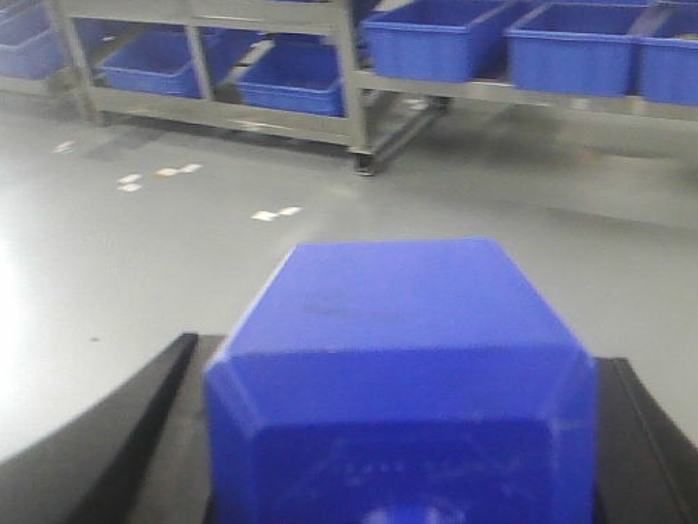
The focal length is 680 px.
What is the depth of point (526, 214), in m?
2.14
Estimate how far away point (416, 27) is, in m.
2.03
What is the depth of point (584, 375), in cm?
8.0
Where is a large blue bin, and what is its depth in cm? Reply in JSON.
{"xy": [401, 414], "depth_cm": 7.6}
